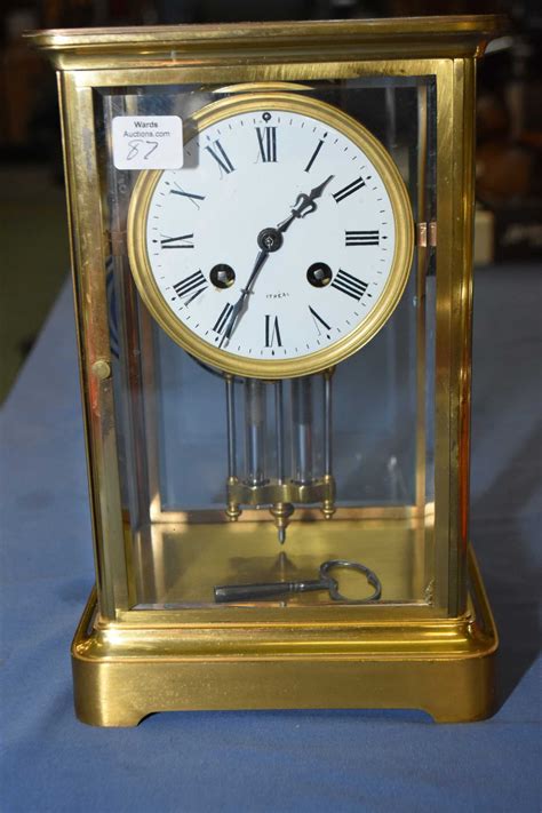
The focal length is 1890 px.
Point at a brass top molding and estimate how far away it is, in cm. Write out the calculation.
Position in the image: (270, 42)
Edges: (37, 46), (507, 29)
Span in pixels = √((507 − 37)² + (46 − 29)²) = 470 px
True span ≈ 16.6 cm
Depth = focal length × true span ÷ span in pixels = 1890 × 16.6 ÷ 470 = 66.8 cm
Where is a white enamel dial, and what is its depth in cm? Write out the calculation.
Position in the image: (272, 236)
Edges: (197, 352), (341, 128)
Span in pixels = √((341 − 197)² + (352 − 128)²) = 266 px
True span ≈ 9.9 cm
Depth = focal length × true span ÷ span in pixels = 1890 × 9.9 ÷ 266 = 70.3 cm
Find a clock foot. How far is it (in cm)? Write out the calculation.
Position in the image: (288, 661)
Edges: (76, 668), (494, 658)
Span in pixels = √((494 − 76)² + (668 − 658)²) = 418 px
True span ≈ 16.1 cm
Depth = focal length × true span ÷ span in pixels = 1890 × 16.1 ÷ 418 = 72.8 cm
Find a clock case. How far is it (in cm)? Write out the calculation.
Position in the image: (157, 382)
Edges: (277, 28), (283, 702)
Span in pixels = √((283 − 277)² + (702 − 28)²) = 674 px
True span ≈ 25.9 cm
Depth = focal length × true span ÷ span in pixels = 1890 × 25.9 ÷ 674 = 72.6 cm
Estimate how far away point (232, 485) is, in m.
0.78
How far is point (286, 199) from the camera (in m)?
0.70
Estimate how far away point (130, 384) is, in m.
0.73
